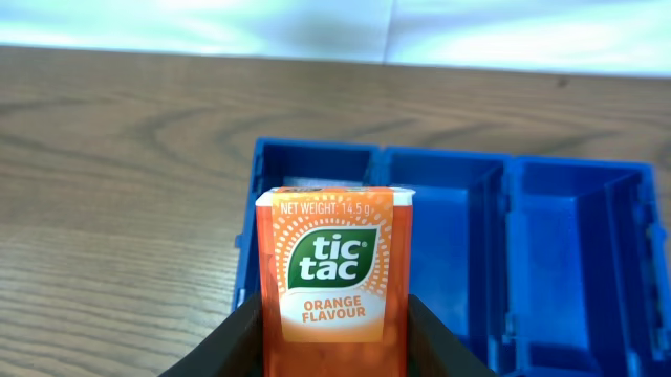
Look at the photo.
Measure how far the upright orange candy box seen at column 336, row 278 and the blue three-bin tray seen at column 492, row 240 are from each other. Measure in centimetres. 23.6 cm
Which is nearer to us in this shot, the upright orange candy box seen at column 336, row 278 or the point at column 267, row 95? The upright orange candy box seen at column 336, row 278
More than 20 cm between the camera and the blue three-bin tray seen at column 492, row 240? Yes
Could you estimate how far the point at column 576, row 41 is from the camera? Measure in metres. 0.310 m
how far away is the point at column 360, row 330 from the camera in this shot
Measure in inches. 2.9 in
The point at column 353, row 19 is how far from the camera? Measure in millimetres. 310 mm
